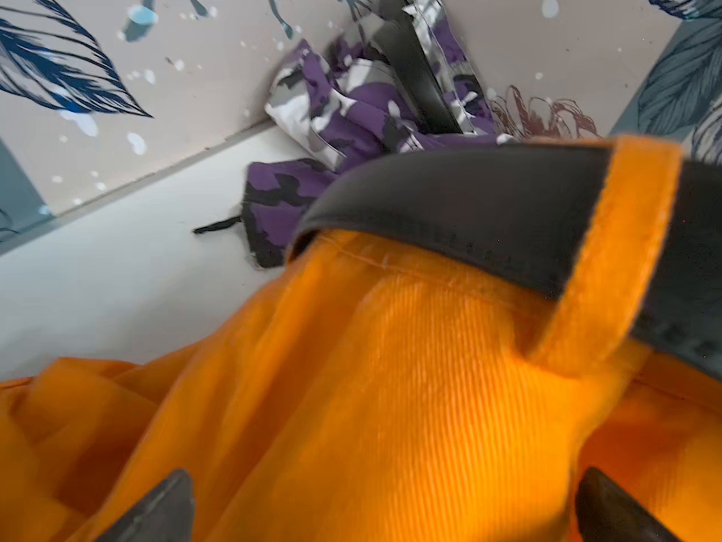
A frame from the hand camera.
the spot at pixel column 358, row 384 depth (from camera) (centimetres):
9.3
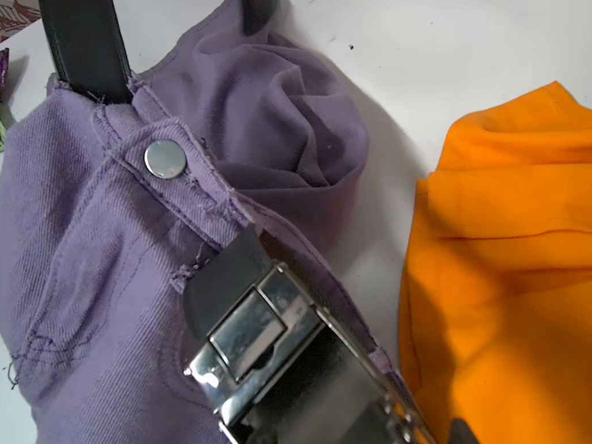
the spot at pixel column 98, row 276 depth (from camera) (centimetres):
17.2
